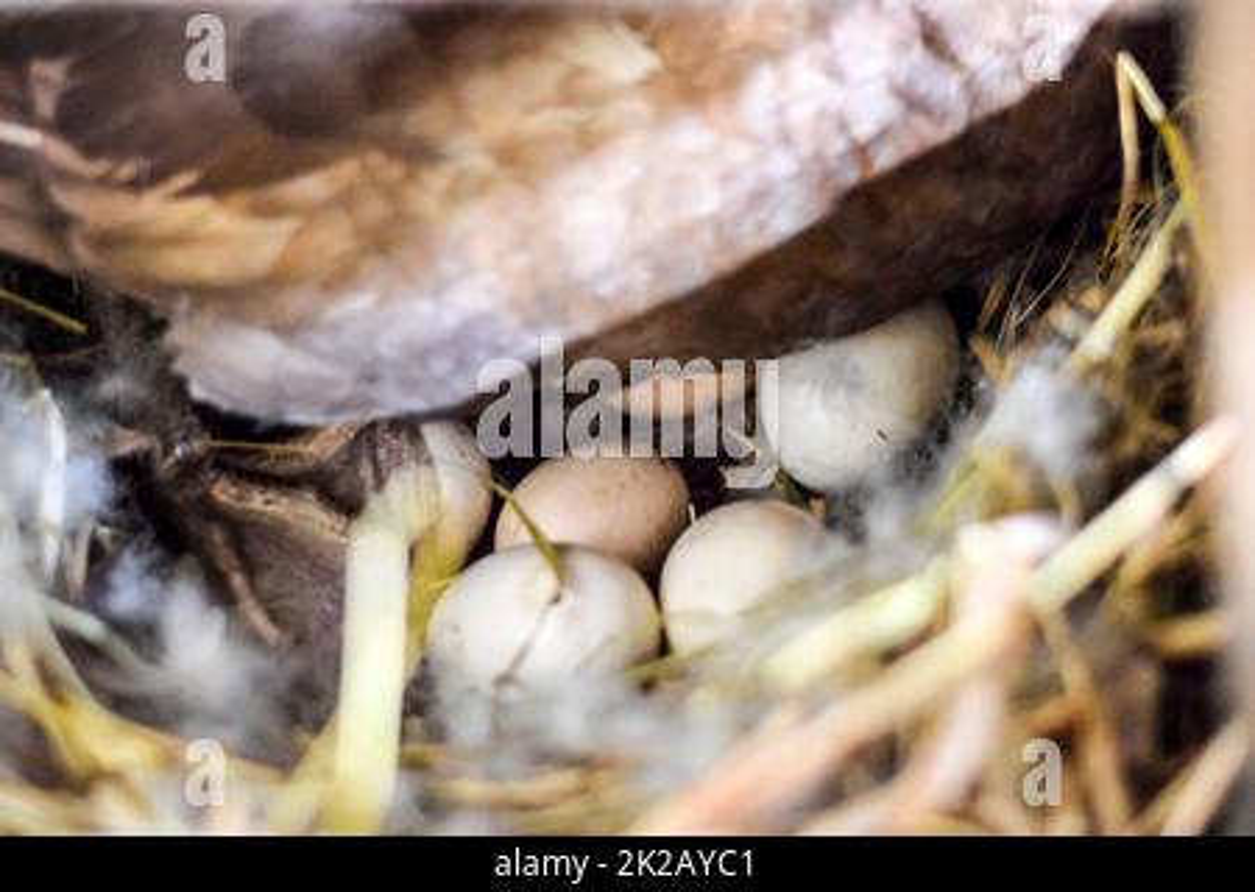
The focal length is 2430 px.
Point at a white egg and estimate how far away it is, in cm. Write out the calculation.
Pixel: (542, 620)
Edge pixels: (428, 631), (656, 609)
Span in pixels = sqrt((656 - 428)^2 + (631 - 609)^2) = 229 px
Real span ≈ 5.5 cm
Depth = focal length * real span / span in pixels = 2430 * 5.5 / 229 = 58.4 cm
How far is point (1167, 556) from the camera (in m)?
0.542
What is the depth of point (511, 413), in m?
0.622
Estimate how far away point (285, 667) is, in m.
0.599
